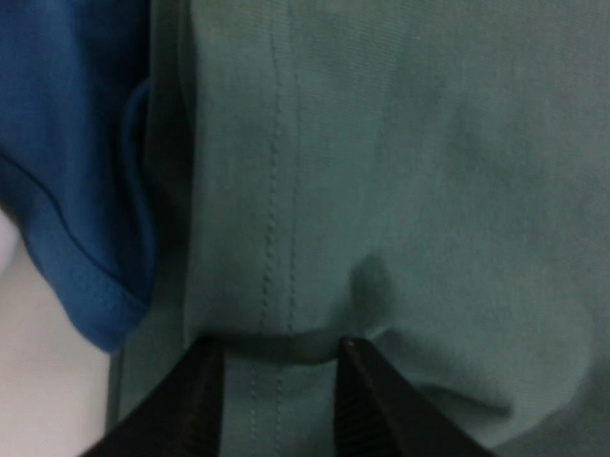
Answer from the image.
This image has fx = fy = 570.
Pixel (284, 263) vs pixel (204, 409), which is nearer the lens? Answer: Pixel (204, 409)
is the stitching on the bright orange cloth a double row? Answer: The stitched cloth is a muted green, not orange, and it does have two rows of stitching.
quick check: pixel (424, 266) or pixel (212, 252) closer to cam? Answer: Pixel (212, 252)
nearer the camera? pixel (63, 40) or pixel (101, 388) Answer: Pixel (63, 40)
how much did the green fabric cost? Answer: can't tell from a photo
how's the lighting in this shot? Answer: dim, a bit dark overall
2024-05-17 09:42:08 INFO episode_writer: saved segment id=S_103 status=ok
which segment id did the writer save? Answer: The saved segment id is S_103.
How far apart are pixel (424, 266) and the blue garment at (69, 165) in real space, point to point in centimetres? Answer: 8 centimetres
